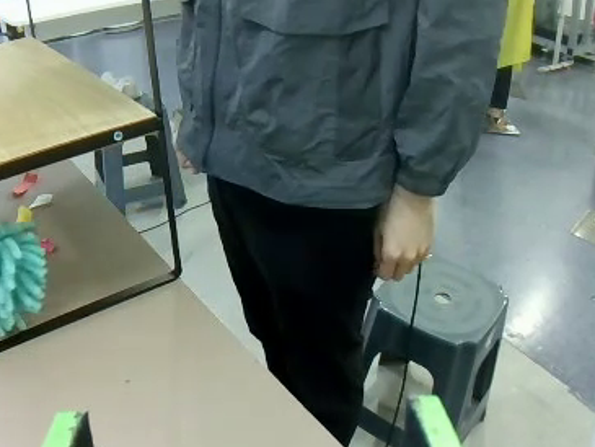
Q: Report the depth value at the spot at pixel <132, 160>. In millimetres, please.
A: 2259 millimetres
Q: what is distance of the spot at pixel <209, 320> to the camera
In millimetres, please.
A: 492 millimetres
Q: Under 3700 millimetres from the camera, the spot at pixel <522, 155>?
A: yes
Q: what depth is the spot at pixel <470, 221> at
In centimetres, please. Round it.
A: 221 centimetres
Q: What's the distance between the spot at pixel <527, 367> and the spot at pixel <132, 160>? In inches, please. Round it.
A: 64 inches
